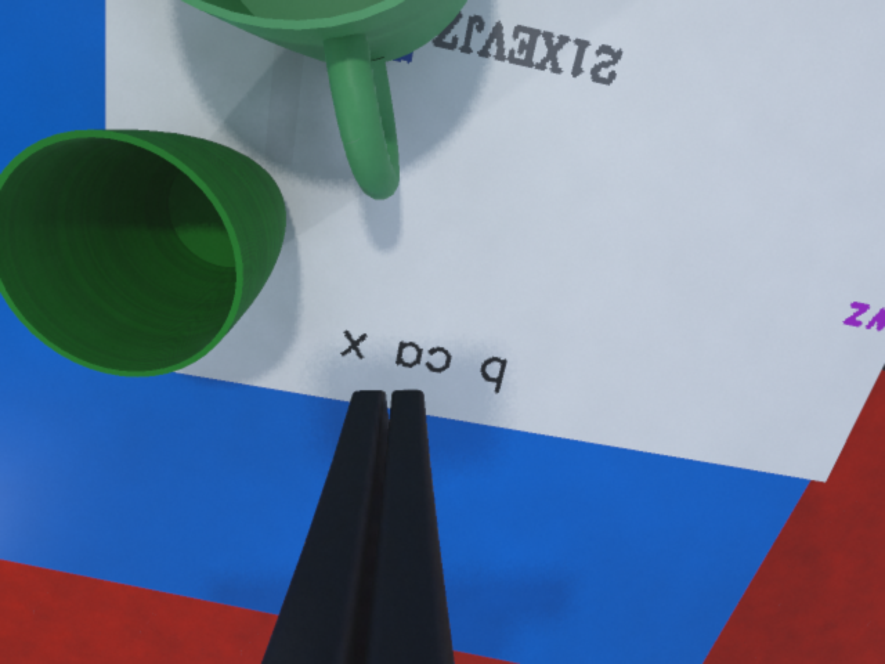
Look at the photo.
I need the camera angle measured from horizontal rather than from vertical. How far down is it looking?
70 deg

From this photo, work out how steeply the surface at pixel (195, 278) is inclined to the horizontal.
80 deg

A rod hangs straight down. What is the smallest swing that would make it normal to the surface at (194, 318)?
85 deg

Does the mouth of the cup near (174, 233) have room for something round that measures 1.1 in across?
yes

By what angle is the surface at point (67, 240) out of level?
87 deg

